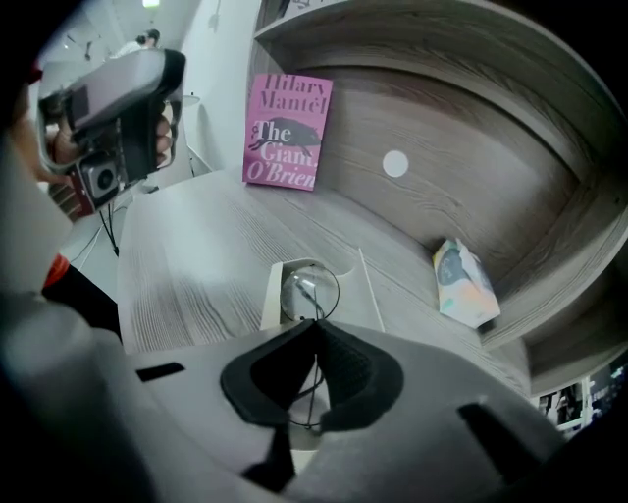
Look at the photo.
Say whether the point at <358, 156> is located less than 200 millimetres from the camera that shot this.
nope
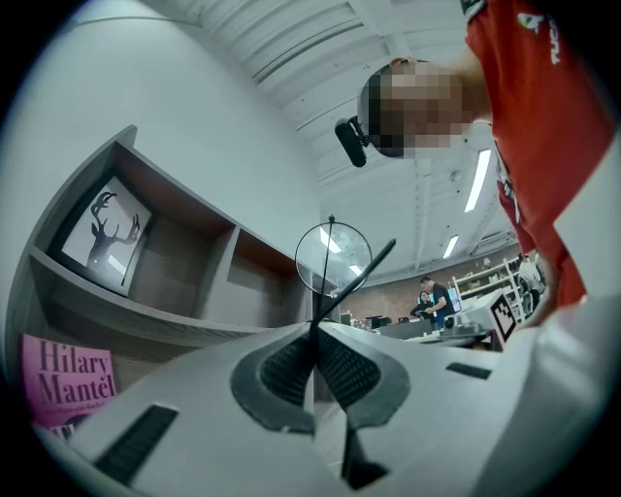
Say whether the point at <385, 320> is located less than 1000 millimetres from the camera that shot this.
nope
